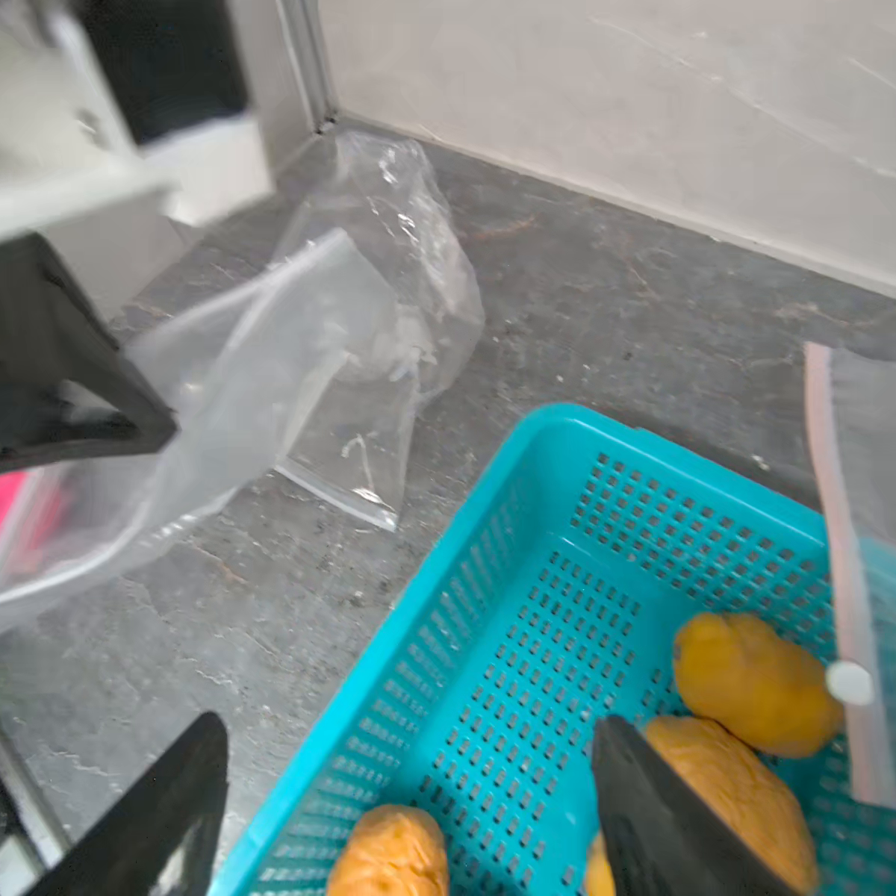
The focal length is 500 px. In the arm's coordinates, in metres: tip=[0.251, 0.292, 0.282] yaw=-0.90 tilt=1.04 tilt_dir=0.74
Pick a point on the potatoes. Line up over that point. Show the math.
Potatoes: at (751, 682)
Spot straight below the gripper: (470, 777)
Offset right in the image ≈ 0.154 m
Offset up in the image ≈ 0.039 m
Image right, in the arm's axes = (cos(yaw), sin(yaw)) = (cos(-0.90), sin(-0.90)) = (0.622, -0.783)
Image up, in the arm's axes = (-sin(yaw), cos(yaw)) = (0.783, 0.622)
Move = offset right * image right + offset up * image up = 0.154 * (0.622, -0.783) + 0.039 * (0.783, 0.622) = (0.126, -0.096) m
Goal = tip + move = (0.251, 0.292) + (0.126, -0.096) = (0.377, 0.196) m
Length of the move = sqrt(0.126^2 + (-0.096)^2) = 0.158 m
Lined up before moving (within 0.02 m)? 0.158 >= 0.02, so no
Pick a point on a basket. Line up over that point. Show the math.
Basket: at (448, 558)
Spot straight below the gripper: (470, 777)
Offset right in the image ≈ -0.004 m
Offset up in the image ≈ 0.094 m
Image right, in the arm's axes = (cos(yaw), sin(yaw)) = (cos(-0.90), sin(-0.90)) = (0.622, -0.783)
Image up, in the arm's axes = (-sin(yaw), cos(yaw)) = (0.783, 0.622)
Move = offset right * image right + offset up * image up = -0.004 * (0.622, -0.783) + 0.094 * (0.783, 0.622) = (0.071, 0.062) m
Goal = tip + move = (0.251, 0.292) + (0.071, 0.062) = (0.322, 0.354) m
Length of the move = sqrt(0.071^2 + 0.062^2) = 0.094 m
Lined up before moving (within 0.02 m)? 0.094 >= 0.02, so no
